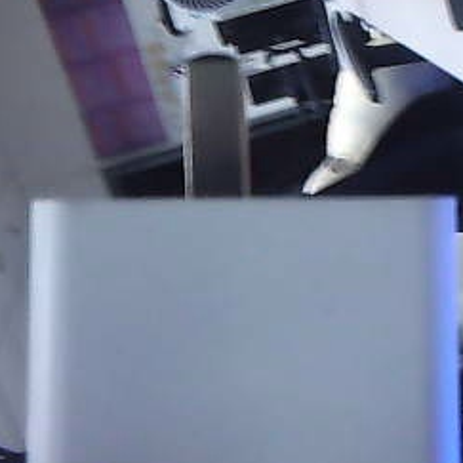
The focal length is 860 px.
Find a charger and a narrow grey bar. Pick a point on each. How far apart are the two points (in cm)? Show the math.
Charger: at (246, 393), depth ≈ 8.4 cm
Narrow grey bar: at (216, 128), depth ≈ 11.2 cm
Gap across the image ≈ 2.7 cm
Depth gap = 11.2 − 8.4 = 2.8 cm
Total distance = √(gap across the image² + depth gap²) = √(2.7² + 2.8²) = 3.9 cm
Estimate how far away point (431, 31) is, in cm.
96.3
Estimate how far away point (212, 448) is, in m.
0.084
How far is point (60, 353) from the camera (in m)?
0.084
